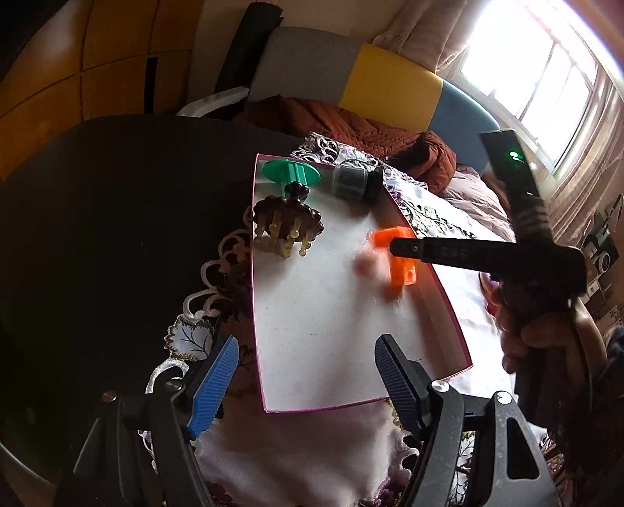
### How far does the point at (x=444, y=229) lie from the point of view of this shot?
A. 24.6 cm
B. 38.3 cm
B

### Depth reading at the point at (x=346, y=74)?
A. 21.9 cm
B. 12.3 cm
C. 69.8 cm
D. 39.1 cm
C

### From the viewpoint of this shot, is the point at (x=203, y=113) under 90 cm away?
A. Yes
B. No
A

### Give the 3D distance separating the point at (x=193, y=277) and the point at (x=453, y=316).
A. 24.8 cm
B. 43.6 cm
A

### What's the depth to the point at (x=284, y=249)?
A. 22.3 cm
B. 33.7 cm
A

